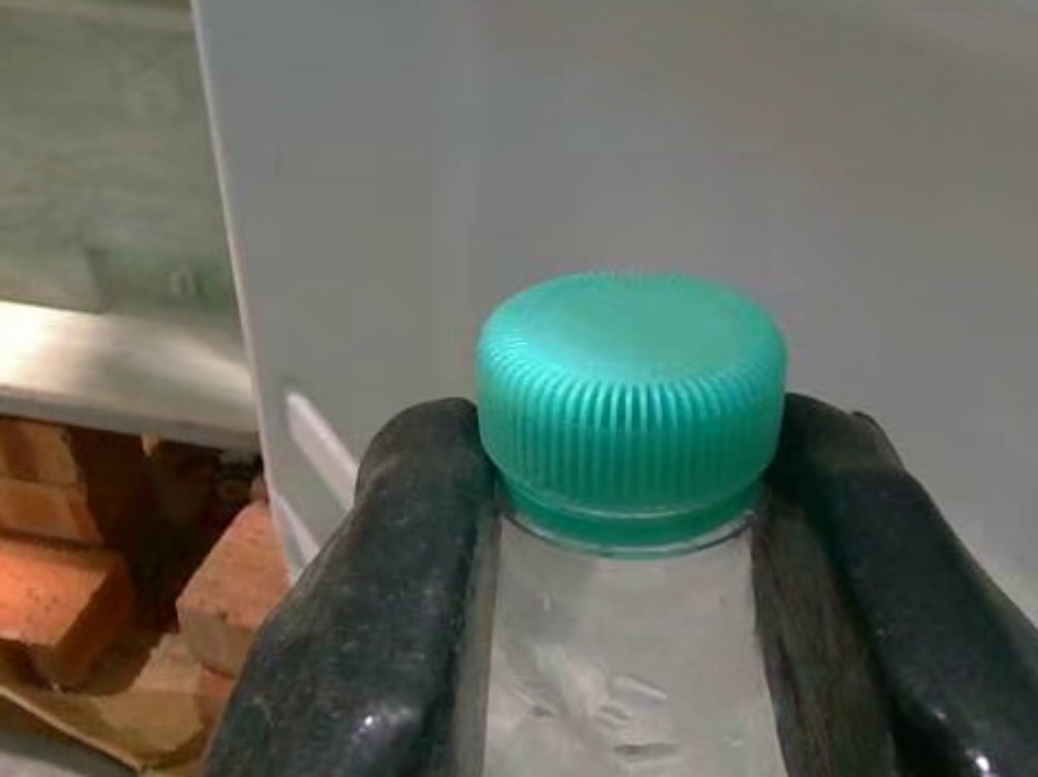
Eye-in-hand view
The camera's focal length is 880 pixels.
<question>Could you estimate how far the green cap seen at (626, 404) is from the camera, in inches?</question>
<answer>Its depth is about 2.9 inches.</answer>
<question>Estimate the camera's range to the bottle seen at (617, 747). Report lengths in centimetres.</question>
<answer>I'd estimate 10.5 centimetres.</answer>
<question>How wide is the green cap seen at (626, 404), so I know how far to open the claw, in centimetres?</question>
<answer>2.8 centimetres or so.</answer>
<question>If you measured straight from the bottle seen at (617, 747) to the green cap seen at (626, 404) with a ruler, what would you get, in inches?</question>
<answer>Roughly 2.1 inches.</answer>
